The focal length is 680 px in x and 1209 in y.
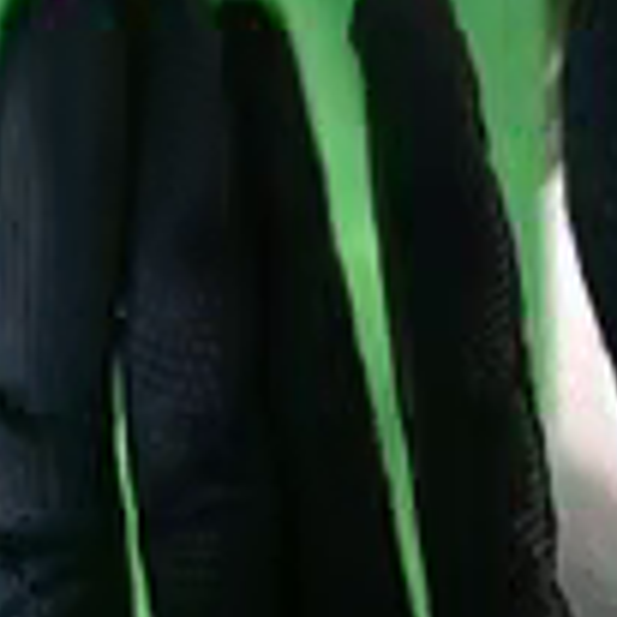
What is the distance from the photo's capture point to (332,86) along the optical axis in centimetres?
126.6

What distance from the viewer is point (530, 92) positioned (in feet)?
4.49

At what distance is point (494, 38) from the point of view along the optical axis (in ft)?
4.41

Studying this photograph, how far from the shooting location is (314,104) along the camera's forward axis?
4.130 ft
